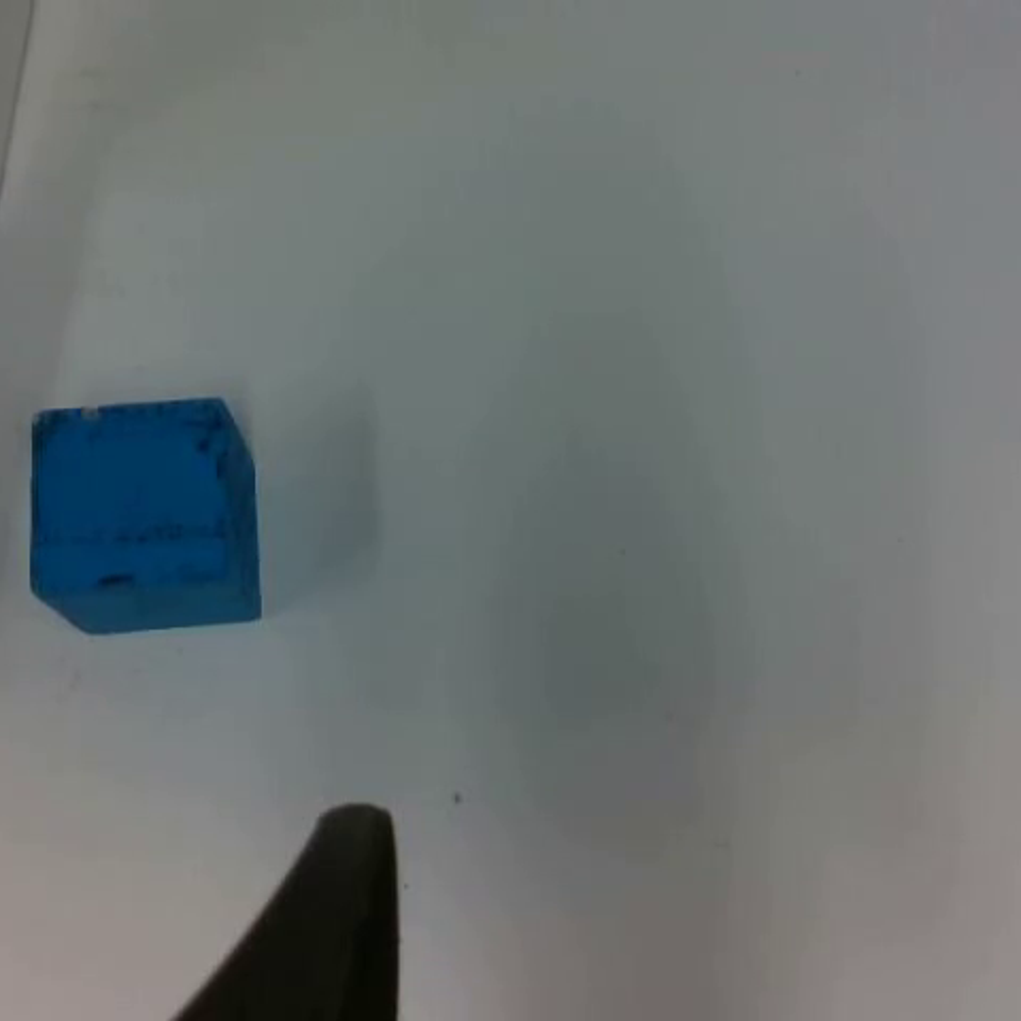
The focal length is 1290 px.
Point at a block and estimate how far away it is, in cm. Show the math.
Location: (147, 517)
Opposite edges: (31, 524), (256, 509)
Apparent size = sqrt((256 - 31)**2 + (524 - 509)**2) = 225 px
Real size ~ 6.2 cm
Distance = focal length * real size / apparent size = 1290 * 6.2 / 225 = 35.5 cm
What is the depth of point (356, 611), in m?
0.373
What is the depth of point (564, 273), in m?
0.406
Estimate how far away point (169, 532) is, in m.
0.328
